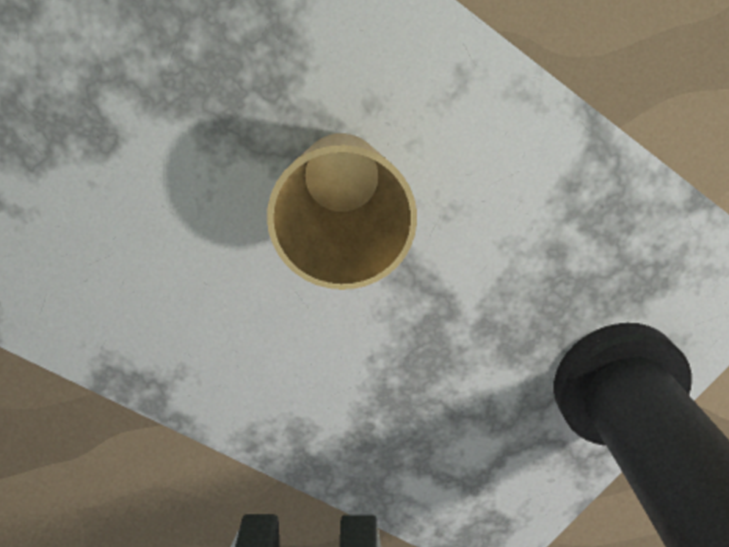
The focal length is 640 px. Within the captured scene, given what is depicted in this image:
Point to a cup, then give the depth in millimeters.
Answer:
(342, 213), 385 millimeters

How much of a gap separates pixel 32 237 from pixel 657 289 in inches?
15.61

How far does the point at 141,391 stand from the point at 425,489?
21.8 centimetres

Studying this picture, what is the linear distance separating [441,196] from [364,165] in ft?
0.168

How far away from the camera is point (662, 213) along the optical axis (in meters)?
0.400

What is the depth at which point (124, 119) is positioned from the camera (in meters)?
0.368

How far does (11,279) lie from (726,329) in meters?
0.469

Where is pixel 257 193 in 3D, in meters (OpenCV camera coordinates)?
(-0.063, -0.048, 0.386)

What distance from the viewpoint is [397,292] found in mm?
414

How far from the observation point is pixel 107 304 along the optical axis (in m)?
0.410

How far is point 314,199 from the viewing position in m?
0.384

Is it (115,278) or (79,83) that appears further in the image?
(115,278)

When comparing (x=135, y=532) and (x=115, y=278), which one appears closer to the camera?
(x=115, y=278)

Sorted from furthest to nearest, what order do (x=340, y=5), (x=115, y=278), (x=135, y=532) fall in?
(x=135, y=532)
(x=115, y=278)
(x=340, y=5)

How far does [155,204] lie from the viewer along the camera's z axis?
1.268ft

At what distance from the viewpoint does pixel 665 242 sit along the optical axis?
0.407 metres

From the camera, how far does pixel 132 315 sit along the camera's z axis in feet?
1.355

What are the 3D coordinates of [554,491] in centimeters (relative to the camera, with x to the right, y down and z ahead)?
(14.6, 16.7, 48.1)
